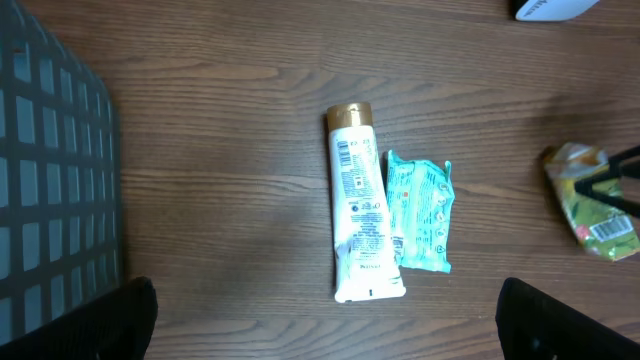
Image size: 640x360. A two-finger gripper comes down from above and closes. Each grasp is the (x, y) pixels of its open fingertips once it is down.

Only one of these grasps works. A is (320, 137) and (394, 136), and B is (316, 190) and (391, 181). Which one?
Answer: B

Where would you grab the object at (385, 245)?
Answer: [[323, 206], [388, 199]]

